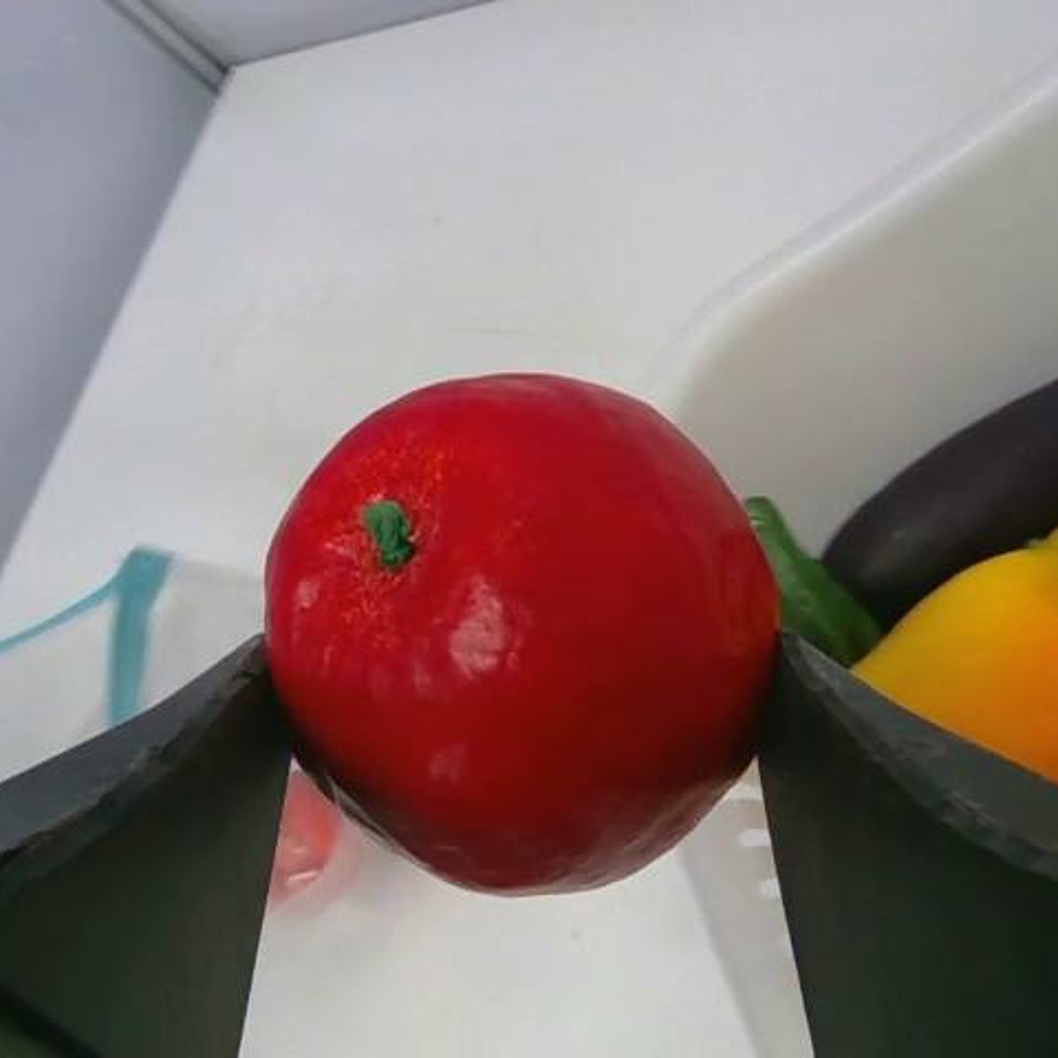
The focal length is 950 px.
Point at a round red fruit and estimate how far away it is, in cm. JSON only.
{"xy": [527, 571], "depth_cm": 11.0}
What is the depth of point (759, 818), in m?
0.213
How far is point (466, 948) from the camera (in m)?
0.408
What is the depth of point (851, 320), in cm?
27.3
